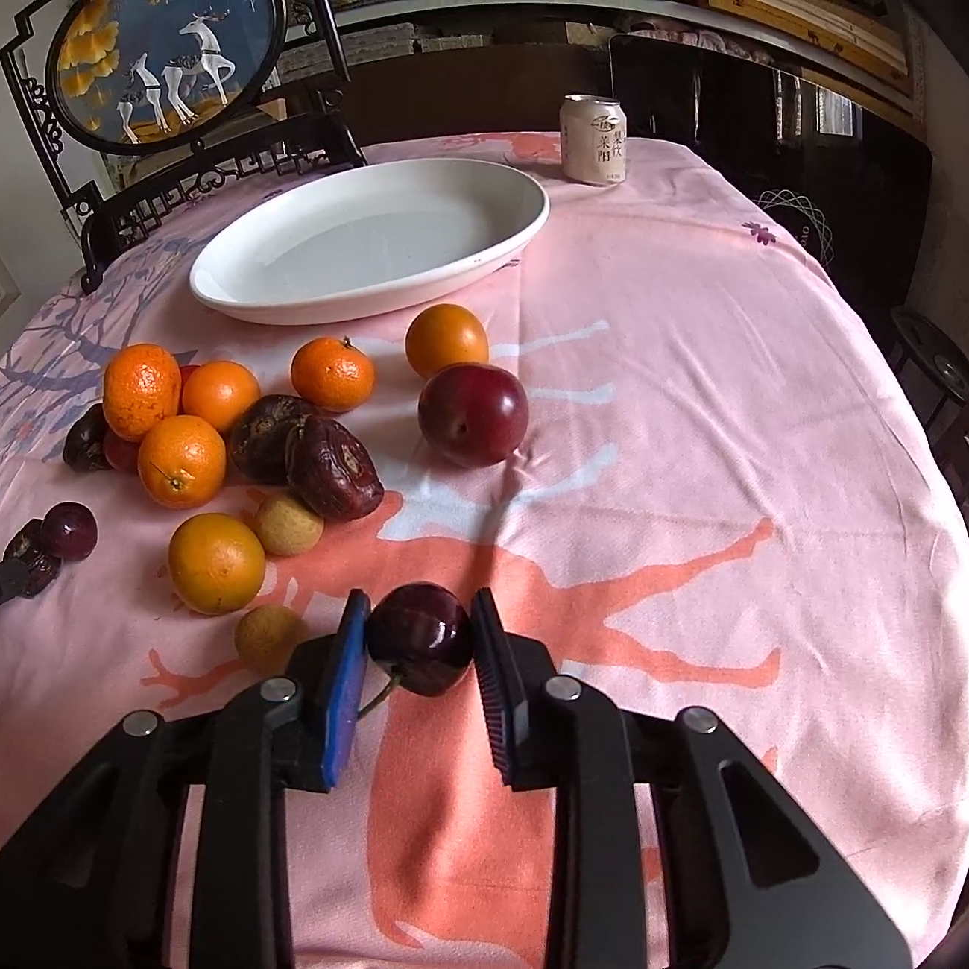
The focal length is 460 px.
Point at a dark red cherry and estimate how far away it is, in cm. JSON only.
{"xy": [422, 636], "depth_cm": 10.4}
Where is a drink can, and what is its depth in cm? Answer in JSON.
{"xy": [591, 141], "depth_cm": 31.0}
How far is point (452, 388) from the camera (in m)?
0.159
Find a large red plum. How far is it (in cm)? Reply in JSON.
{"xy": [472, 414], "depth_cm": 15.6}
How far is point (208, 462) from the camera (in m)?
0.175
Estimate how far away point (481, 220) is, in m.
0.298
